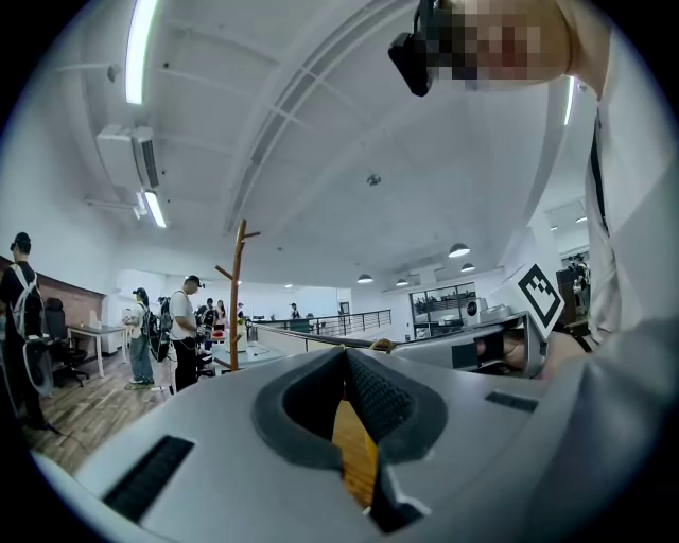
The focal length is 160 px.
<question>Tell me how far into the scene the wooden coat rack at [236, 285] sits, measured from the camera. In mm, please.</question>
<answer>That's 636 millimeters.</answer>
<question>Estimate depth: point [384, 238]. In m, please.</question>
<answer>Close to 4.840 meters.</answer>
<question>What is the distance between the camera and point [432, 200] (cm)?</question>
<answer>324.6 centimeters, roughly.</answer>
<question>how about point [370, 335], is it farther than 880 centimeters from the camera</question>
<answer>Nope.</answer>
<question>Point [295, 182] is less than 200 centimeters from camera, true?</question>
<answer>Nope.</answer>
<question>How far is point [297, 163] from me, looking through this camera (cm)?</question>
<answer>The depth is 239.2 centimeters.</answer>
